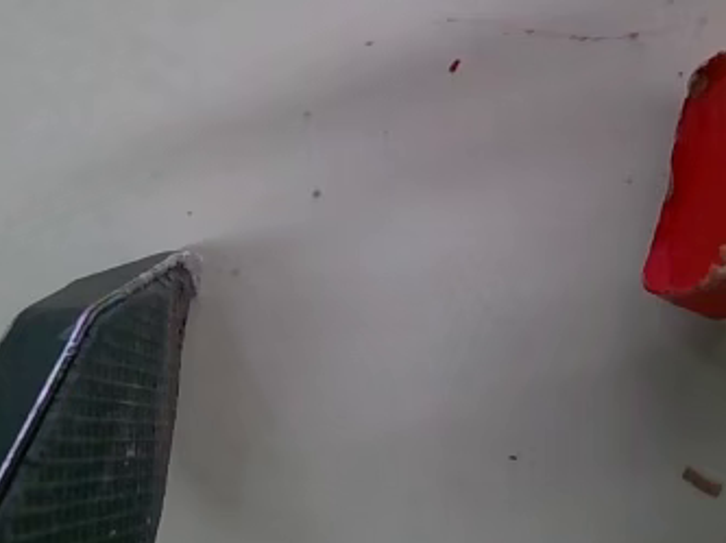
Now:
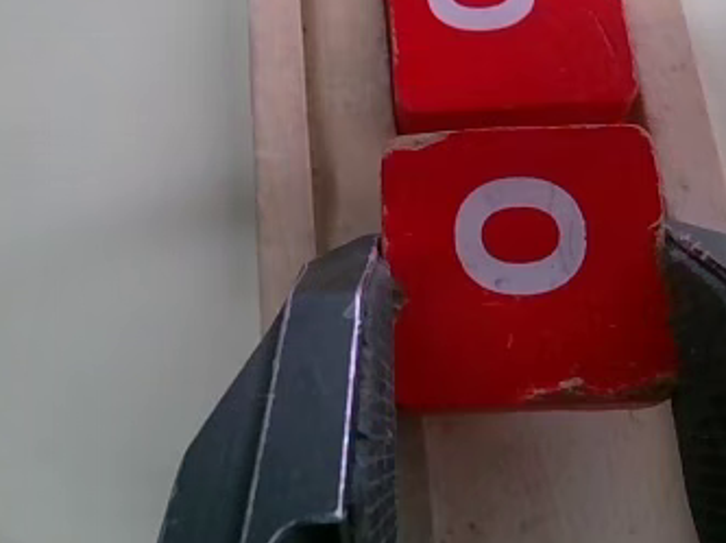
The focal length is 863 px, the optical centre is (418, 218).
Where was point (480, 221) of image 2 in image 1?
out of view
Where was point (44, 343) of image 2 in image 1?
out of view
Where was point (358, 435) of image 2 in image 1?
on the gripper
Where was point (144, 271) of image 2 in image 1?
out of view
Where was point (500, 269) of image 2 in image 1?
out of view
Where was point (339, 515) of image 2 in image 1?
on the gripper
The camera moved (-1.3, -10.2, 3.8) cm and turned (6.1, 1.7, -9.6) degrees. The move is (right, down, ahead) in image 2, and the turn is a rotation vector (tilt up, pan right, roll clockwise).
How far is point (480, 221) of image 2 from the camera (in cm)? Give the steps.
In image 1: out of view, so can't triangulate
Depth ≈ 9.4 cm
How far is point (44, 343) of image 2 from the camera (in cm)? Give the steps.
In image 1: out of view, so can't triangulate
Depth ≈ 10.4 cm
